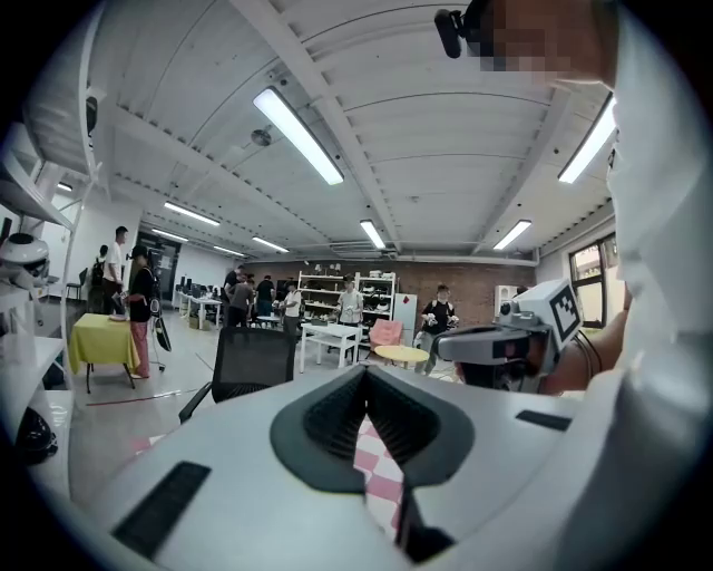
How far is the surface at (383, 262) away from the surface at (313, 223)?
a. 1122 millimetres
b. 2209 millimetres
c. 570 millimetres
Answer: b
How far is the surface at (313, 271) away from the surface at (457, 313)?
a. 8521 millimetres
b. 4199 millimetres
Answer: b
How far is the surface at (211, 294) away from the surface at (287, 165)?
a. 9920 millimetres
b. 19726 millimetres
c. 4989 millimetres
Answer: c
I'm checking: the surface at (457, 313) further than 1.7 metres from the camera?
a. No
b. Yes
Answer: b
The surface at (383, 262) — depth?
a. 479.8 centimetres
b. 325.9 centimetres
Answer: a
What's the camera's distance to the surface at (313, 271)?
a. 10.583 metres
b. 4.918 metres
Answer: b
